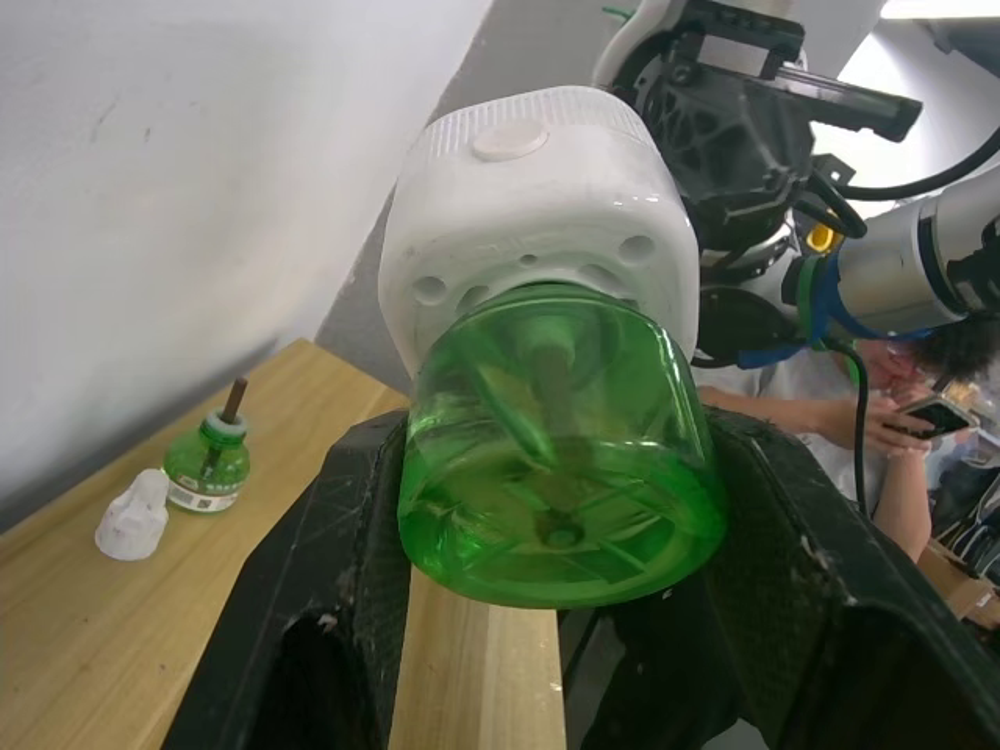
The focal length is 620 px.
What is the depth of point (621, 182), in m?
0.089
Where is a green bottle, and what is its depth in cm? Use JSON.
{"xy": [564, 485], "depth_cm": 7.2}
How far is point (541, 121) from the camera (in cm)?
10.2
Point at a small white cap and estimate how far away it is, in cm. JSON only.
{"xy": [133, 522], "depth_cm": 27.3}
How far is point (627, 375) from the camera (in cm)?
7.7
